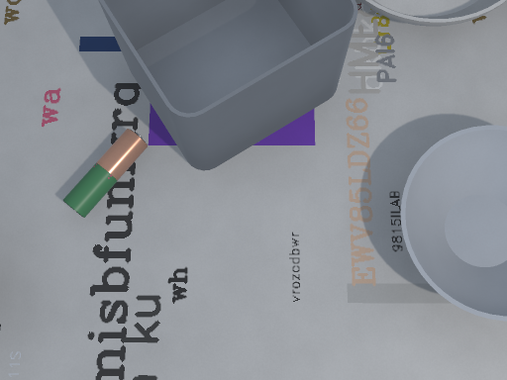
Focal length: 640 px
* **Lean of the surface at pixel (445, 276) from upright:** 44 degrees
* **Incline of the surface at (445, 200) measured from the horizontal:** 41 degrees
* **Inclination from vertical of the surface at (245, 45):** 90 degrees
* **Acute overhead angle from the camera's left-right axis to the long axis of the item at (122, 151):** 51 degrees
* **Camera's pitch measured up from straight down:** 15 degrees
